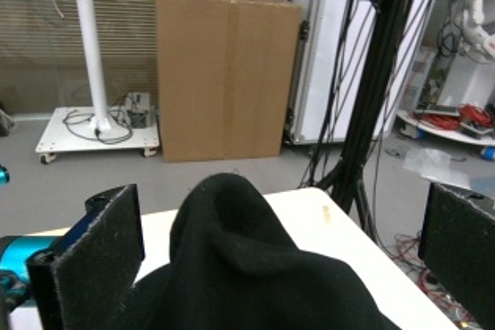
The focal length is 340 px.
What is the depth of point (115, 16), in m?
2.171
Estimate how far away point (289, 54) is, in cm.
188.8
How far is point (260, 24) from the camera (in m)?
1.759
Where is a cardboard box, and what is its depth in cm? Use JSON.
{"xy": [227, 40], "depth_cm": 175.4}
